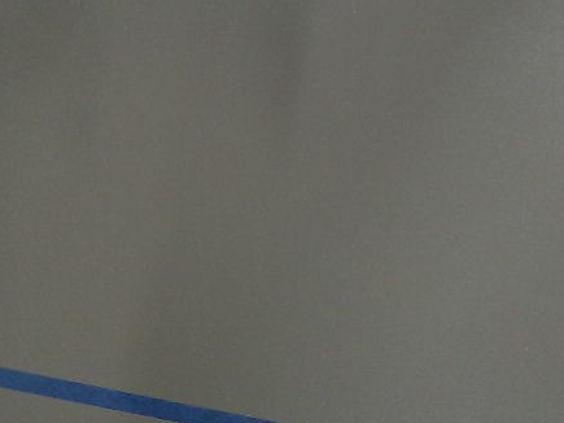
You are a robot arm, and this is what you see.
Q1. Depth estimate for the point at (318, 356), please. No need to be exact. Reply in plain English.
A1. That's 31 cm.

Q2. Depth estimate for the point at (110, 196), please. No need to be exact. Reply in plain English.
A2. That's 30 cm.

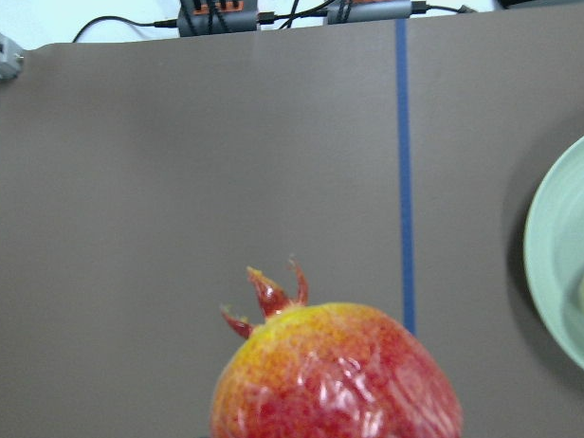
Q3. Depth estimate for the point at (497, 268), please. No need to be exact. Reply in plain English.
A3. That's 38 cm.

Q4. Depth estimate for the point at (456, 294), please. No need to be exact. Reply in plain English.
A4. That's 38 cm.

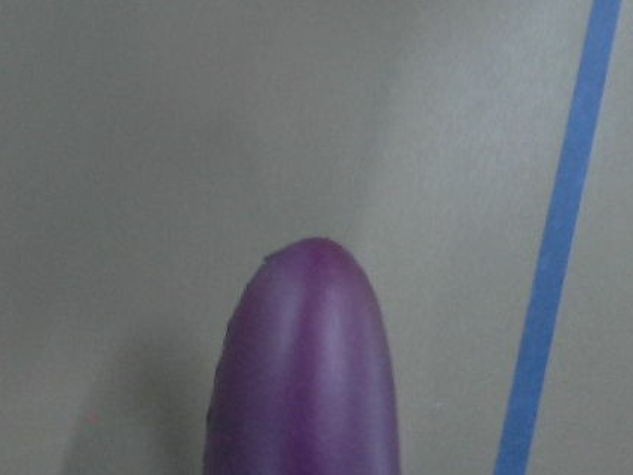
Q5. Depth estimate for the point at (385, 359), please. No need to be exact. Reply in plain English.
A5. That's 16 cm.

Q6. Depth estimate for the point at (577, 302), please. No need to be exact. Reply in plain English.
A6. That's 23 cm.

